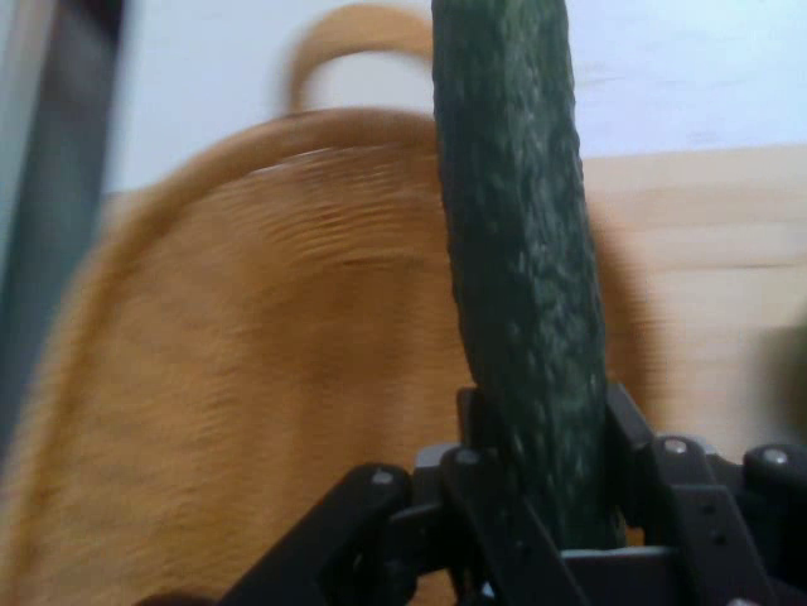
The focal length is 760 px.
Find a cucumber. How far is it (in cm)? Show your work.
Pixel: (511, 169)
Opposite edges: (452, 282), (595, 265)
Size in pixels = sqrt((595 - 452)^2 + (282 - 265)^2) = 144 px
Actual size ≈ 3.0 cm
Depth = focal length * actual size / size in pixels = 760 * 3.0 / 144 = 15.8 cm
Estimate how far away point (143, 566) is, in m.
0.345
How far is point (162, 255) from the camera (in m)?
0.375
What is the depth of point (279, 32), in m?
0.502
